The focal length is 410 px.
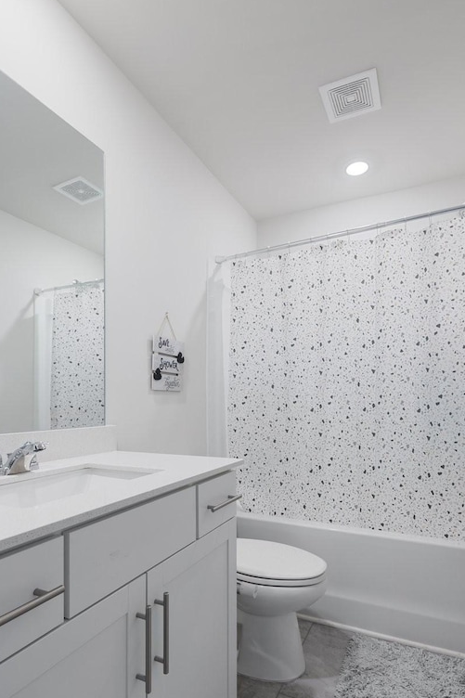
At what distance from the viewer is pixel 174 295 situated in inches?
84.2

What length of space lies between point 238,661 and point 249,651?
6 centimetres

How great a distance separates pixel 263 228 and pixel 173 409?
1.82 metres

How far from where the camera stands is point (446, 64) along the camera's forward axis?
1.80 meters

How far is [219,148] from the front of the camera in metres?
2.38

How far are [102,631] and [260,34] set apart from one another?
6.60 ft

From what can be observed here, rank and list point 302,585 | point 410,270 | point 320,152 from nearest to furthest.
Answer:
point 302,585 → point 410,270 → point 320,152

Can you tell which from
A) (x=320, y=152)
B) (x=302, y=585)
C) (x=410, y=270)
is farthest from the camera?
(x=320, y=152)

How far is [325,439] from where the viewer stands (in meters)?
2.10

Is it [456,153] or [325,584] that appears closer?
[325,584]

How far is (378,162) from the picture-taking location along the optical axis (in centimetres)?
248

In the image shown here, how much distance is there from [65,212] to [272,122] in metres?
1.21

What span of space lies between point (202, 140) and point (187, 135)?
3.7 inches

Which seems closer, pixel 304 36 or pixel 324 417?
pixel 304 36

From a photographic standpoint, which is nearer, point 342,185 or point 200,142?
point 200,142

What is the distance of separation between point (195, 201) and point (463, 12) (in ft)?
4.58

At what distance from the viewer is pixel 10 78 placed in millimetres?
1351

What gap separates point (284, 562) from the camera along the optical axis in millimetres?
1622

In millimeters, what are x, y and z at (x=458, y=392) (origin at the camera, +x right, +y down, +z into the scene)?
(1022, 199, 1808)

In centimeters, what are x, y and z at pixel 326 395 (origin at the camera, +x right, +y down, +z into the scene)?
(50, 25, 213)

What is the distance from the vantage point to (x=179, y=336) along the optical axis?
2.16 metres

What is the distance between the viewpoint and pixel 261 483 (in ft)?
7.35

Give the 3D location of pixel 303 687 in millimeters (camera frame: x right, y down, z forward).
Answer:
(271, 1301, 1469)
